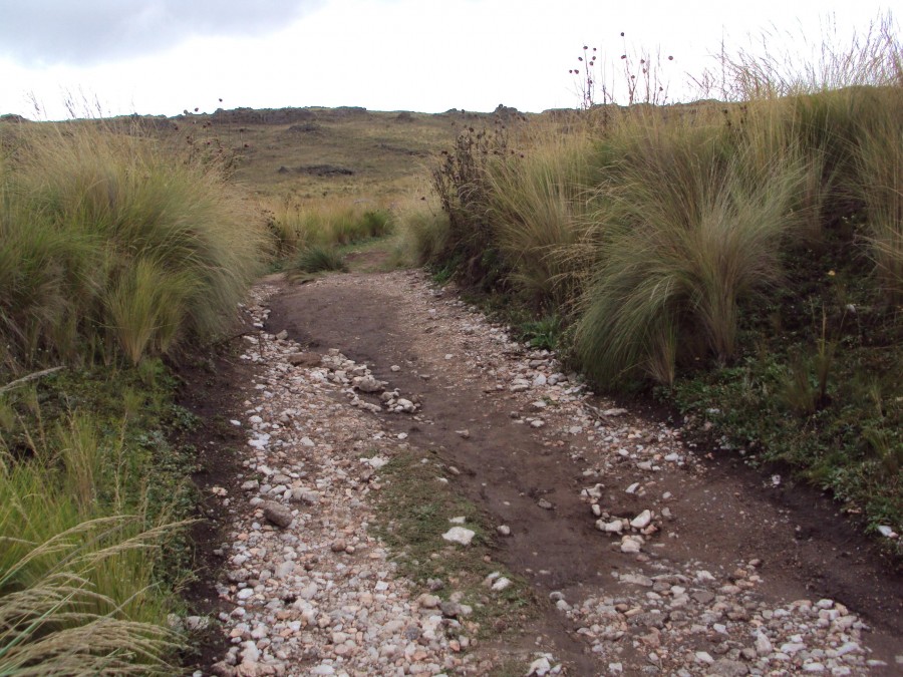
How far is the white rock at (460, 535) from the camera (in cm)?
317.2
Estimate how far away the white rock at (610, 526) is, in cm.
334.6
